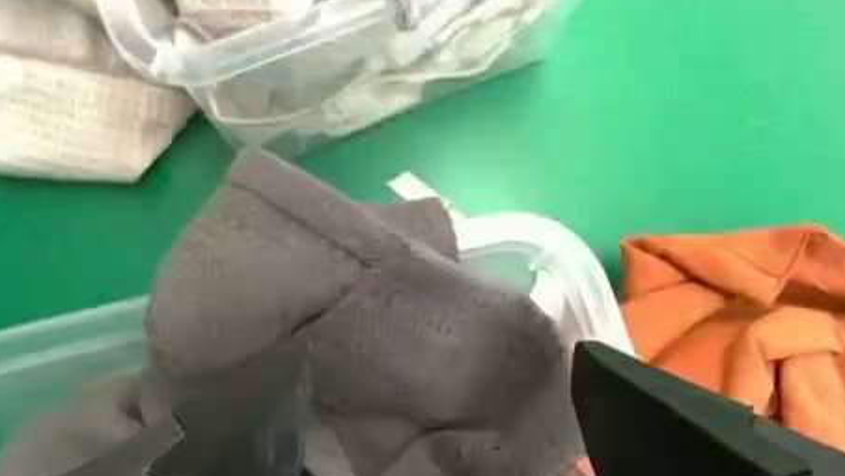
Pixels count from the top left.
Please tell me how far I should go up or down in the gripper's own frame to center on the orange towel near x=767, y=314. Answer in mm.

77 millimetres down

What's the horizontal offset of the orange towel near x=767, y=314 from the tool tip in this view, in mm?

180 millimetres to the right

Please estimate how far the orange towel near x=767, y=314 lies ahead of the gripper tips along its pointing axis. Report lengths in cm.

17.7 centimetres

